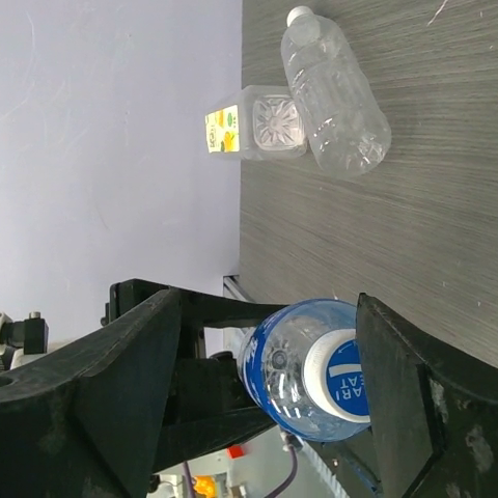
Question: So is the yellow-orange label @ (222, 121) left of the fingers, or right of them?
Answer: left

Question: What's the approach-axis offset to the yellow-orange label @ (222, 121) from the fingertips, in cm? Just the number.
Answer: 38.7

